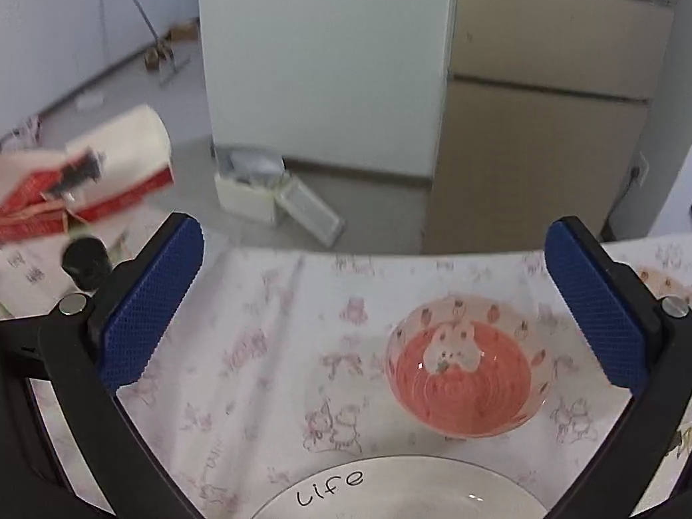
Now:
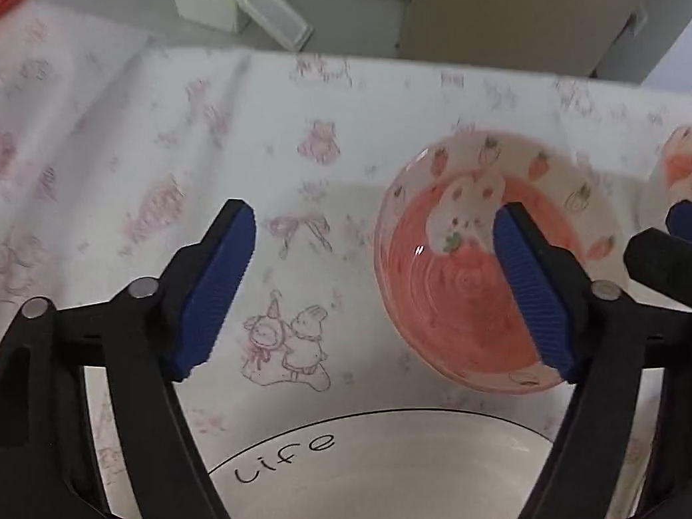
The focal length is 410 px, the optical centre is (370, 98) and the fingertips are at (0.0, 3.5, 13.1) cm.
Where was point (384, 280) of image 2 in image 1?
[395, 387]
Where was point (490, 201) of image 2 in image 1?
[466, 340]
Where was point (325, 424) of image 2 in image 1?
[355, 463]
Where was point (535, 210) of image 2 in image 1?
[496, 342]
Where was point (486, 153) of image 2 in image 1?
[457, 309]
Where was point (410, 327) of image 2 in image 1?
[415, 413]
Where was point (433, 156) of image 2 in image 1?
[421, 313]
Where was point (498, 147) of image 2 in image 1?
[464, 305]
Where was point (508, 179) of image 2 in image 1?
[475, 324]
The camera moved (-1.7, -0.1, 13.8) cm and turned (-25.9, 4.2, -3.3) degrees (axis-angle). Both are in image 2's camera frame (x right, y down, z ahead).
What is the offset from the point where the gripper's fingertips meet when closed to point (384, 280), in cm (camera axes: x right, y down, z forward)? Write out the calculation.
In image 1: (395, 387)
Lens distortion: too large to triangulate
Depth ≈ 15.1 cm
Right of the camera ≈ 0.6 cm
Down from the camera ≈ 7.2 cm
Offset = (right, down, depth) - fingertips = (0.6, 7.2, 15.1) - (0.0, 3.5, 13.1) = (0.6, 3.7, 2.0) cm
Between the fingers? no
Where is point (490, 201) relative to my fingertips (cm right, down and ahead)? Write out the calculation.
In image 1: (466, 340)
Lens distortion: too large to triangulate
Depth ≈ 20.8 cm
Right of the camera ≈ 6.4 cm
Down from the camera ≈ 5.5 cm
Offset = (right, down, depth) - fingertips = (6.4, 5.5, 20.8) - (0.0, 3.5, 13.1) = (6.4, 2.0, 7.7) cm
Between the fingers? no
